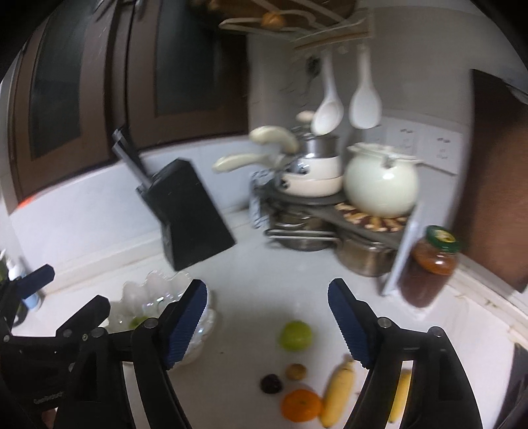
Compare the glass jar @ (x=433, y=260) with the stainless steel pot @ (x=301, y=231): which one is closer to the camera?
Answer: The glass jar
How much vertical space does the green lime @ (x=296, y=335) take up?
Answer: Around 4.5 centimetres
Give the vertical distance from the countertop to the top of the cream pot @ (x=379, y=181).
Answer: Around 25.9 centimetres
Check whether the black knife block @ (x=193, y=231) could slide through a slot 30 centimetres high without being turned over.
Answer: Yes
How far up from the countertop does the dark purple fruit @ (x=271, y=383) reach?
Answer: Around 2.3 centimetres
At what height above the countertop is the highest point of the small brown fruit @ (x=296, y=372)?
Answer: Around 2.3 centimetres
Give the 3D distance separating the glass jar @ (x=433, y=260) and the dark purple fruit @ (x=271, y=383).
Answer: Around 31.1 centimetres
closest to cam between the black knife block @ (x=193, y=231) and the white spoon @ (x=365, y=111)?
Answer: The white spoon
